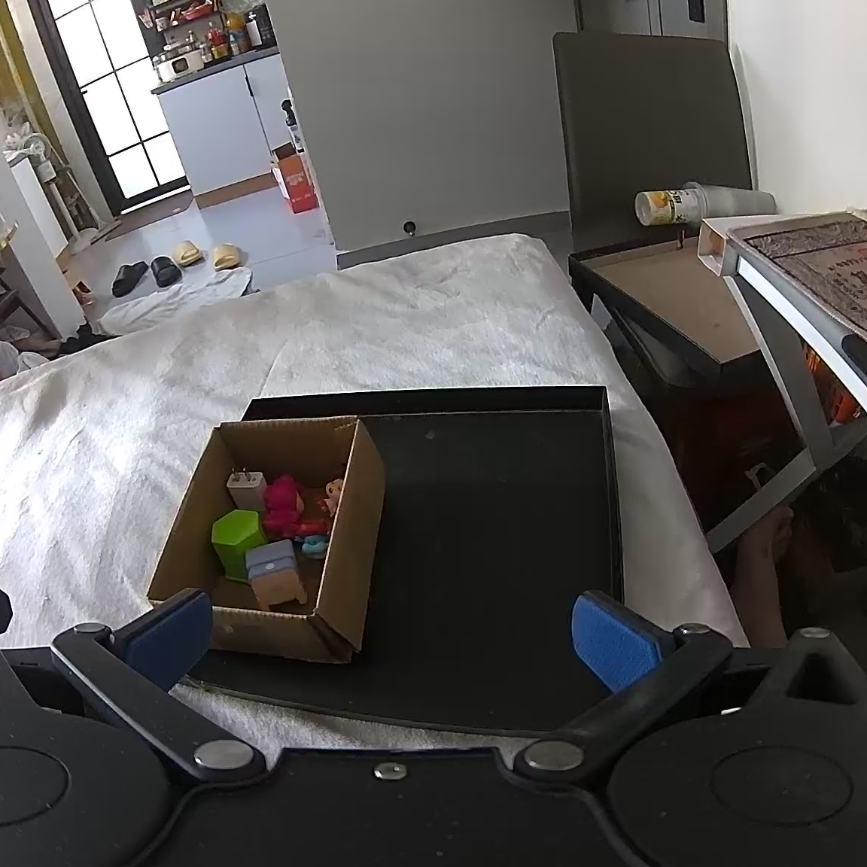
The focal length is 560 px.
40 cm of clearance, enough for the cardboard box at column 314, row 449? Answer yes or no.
Yes
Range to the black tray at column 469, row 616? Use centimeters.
45.7 cm
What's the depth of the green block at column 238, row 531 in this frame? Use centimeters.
49.4 cm
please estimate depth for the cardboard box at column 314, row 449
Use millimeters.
539 mm
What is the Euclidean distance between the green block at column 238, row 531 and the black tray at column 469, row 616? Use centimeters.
21.9 cm
